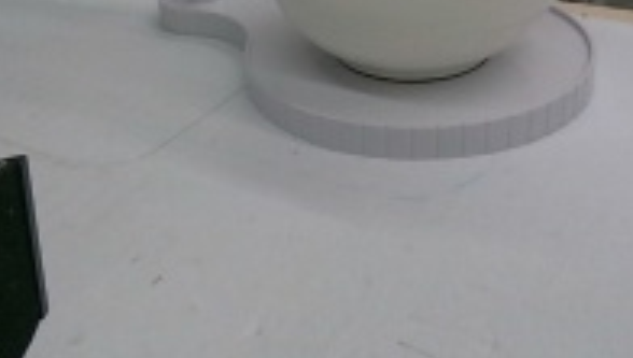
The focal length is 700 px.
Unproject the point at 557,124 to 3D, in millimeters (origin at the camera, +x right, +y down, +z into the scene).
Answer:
(100, -23, 295)

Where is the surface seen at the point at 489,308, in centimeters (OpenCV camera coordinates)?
(5.2, 3.9, 21.7)

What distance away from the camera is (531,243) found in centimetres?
24.0

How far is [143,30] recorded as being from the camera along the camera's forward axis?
41.8cm

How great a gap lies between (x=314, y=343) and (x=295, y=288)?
0.025 m

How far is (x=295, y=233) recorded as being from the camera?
0.251 meters

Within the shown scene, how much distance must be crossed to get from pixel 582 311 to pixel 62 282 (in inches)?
6.58

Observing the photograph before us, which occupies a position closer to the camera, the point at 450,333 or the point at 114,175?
the point at 450,333

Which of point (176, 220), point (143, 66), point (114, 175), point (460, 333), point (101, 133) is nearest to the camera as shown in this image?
point (460, 333)

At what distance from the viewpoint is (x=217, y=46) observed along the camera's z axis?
39.0 cm

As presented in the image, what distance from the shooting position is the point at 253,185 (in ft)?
0.911

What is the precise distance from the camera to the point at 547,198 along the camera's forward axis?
0.850ft

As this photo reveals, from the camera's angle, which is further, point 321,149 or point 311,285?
point 321,149

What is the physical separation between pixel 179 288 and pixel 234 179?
63mm

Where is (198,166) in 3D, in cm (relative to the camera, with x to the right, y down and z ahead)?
(-4.9, -0.5, 29.2)

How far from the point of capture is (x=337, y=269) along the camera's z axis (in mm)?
235

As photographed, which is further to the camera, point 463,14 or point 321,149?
point 321,149

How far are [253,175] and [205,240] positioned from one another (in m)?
0.043

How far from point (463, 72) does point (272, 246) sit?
12.4cm

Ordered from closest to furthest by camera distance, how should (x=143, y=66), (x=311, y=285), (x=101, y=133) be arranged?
(x=311, y=285) → (x=101, y=133) → (x=143, y=66)

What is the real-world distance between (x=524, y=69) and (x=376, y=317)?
0.500 feet

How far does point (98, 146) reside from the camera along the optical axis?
12.12 inches

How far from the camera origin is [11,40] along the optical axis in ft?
1.372
